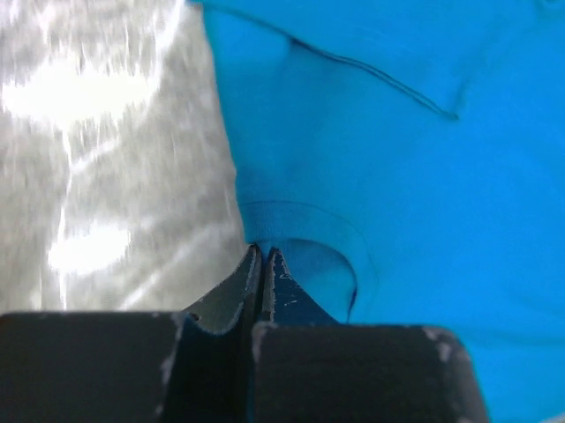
- Which is more close to camera, point 85,41 or point 305,67? Answer in a sentence.
- It's point 85,41.
- What distance separates point 432,158 from the camera? Answer in a sentence.
- I'd estimate 0.223 m.
- Point 473,216 or point 323,197: which one is nearer the camera? Answer in a sentence.
- That's point 323,197.
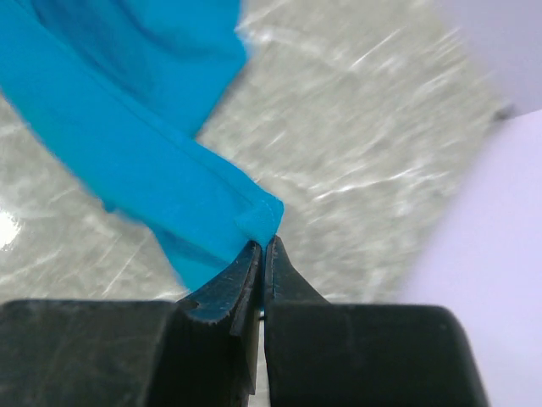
- Which is more close to camera, point 299,275 or point 421,292? Answer in a sentence.
- It's point 299,275.
- What distance separates point 402,192 from the camera? Answer in a sentence.
- I'd estimate 0.496 m.
- Point 373,287 or point 51,376: which one is nearer the camera? Answer in a sentence.
- That's point 51,376.
